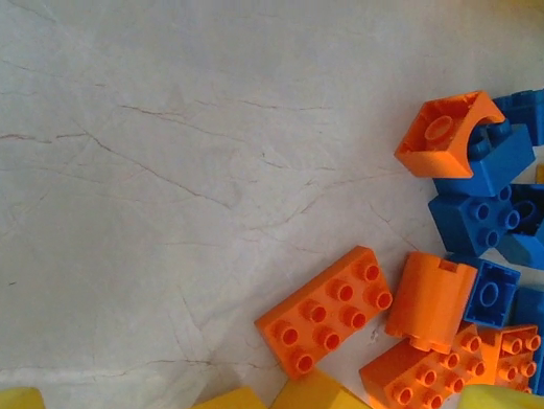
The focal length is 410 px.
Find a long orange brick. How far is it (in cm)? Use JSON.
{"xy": [326, 311], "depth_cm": 17.8}
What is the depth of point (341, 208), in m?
0.190
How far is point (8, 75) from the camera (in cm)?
13.1
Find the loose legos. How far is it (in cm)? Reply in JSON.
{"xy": [488, 209], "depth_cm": 19.4}
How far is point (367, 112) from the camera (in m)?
0.186
